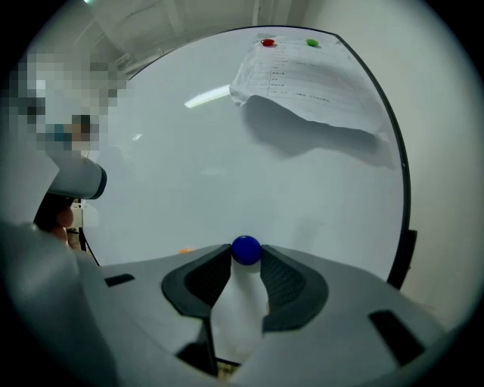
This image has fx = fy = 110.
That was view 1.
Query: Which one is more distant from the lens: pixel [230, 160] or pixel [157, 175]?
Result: pixel [157, 175]
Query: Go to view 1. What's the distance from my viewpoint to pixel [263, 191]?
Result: 11.1 cm
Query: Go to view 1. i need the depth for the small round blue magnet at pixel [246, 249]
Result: 10.2 cm
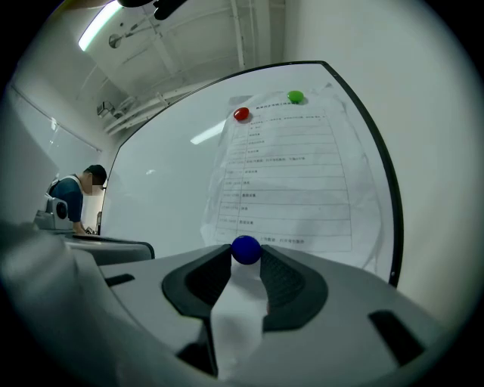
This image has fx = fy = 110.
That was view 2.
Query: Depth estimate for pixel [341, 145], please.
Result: 11.6 cm
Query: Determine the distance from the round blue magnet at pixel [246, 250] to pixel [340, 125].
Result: 20.9 cm
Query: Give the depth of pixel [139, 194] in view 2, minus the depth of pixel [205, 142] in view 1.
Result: 11.3 cm
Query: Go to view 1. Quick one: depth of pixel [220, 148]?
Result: 12.4 cm
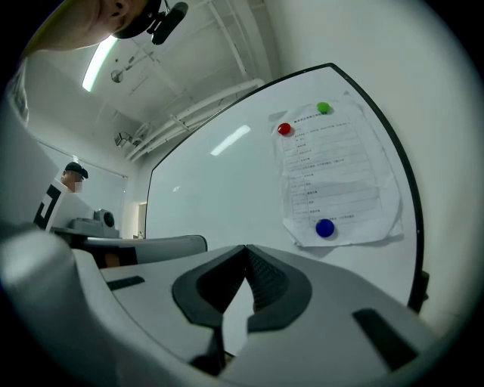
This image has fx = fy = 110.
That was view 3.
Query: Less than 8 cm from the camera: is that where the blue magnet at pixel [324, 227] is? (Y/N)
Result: N
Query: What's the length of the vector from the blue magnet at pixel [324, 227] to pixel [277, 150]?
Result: 17.3 cm
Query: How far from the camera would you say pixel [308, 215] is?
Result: 17.5 cm
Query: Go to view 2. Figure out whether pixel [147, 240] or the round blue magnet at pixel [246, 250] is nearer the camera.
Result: the round blue magnet at pixel [246, 250]
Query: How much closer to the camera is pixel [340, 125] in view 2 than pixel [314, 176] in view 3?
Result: 6.0 cm
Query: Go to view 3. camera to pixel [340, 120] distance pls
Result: 16.6 cm
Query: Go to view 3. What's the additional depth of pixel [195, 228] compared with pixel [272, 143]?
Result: 8.6 cm
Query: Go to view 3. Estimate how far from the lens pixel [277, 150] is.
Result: 23.2 cm
